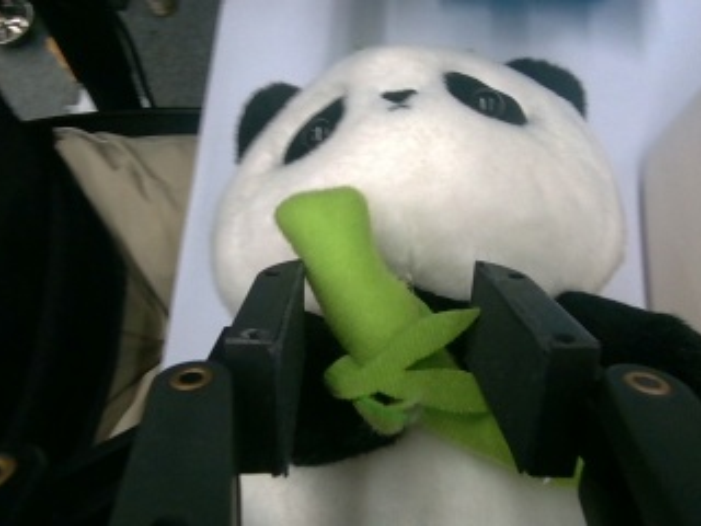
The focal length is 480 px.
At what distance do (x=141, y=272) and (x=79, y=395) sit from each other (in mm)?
96

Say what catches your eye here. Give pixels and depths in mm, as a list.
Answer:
- green bamboo stalk [360, 286]: 93 mm

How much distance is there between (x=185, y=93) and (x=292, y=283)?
44.14 inches

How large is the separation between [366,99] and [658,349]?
0.083 m

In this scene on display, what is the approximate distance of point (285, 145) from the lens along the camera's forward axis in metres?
0.140

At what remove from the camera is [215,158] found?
0.252 meters

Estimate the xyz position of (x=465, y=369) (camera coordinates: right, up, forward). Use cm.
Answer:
(2.4, -2.2, 10.1)

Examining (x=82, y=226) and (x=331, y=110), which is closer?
(x=331, y=110)

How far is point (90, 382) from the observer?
0.318 metres

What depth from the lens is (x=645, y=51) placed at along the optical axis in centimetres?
25.7

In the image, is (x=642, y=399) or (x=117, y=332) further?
(x=117, y=332)

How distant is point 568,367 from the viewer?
7.1 cm

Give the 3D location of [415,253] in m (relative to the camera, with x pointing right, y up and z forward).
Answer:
(0.013, 0.002, 0.097)

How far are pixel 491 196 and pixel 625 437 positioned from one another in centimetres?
6.9

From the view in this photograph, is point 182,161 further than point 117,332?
Yes

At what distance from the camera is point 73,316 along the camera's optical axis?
31.1cm

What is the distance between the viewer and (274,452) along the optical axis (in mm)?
76

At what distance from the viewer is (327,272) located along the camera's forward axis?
0.310ft
